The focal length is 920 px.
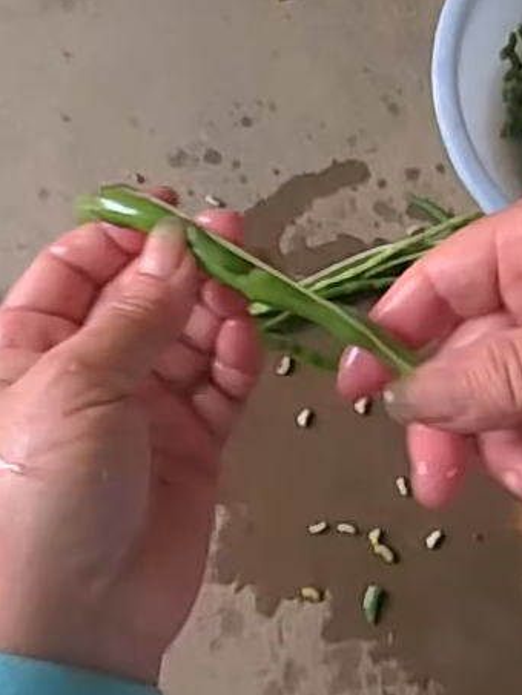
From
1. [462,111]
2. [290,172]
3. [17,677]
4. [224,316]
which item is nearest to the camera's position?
[17,677]

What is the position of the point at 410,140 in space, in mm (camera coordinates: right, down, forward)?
(124, -172, 746)

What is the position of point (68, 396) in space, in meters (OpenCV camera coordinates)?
(-0.044, 0.011, 0.214)

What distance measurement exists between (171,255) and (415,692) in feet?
1.670

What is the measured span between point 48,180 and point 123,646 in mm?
595

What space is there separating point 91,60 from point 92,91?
2.8cm

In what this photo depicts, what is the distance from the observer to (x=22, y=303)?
26.1 cm

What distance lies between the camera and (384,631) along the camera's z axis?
66.8 centimetres

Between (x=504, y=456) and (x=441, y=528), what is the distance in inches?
17.99

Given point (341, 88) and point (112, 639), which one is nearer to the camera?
point (112, 639)

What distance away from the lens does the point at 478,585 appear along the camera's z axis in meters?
0.669

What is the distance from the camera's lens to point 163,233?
25.0 centimetres

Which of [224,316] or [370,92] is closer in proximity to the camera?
[224,316]

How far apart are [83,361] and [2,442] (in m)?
0.026

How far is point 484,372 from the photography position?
0.220 metres

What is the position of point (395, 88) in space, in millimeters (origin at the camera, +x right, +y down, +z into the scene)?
(113, -219, 756)

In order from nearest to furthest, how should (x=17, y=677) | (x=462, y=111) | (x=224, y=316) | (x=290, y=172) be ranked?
(x=17, y=677), (x=224, y=316), (x=462, y=111), (x=290, y=172)

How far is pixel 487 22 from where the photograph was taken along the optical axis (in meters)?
0.687

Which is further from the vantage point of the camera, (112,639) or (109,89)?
(109,89)

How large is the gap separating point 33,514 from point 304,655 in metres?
0.499

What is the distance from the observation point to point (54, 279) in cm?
26.5

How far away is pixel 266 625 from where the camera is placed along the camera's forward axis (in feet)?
2.215

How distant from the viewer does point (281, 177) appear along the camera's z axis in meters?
0.744
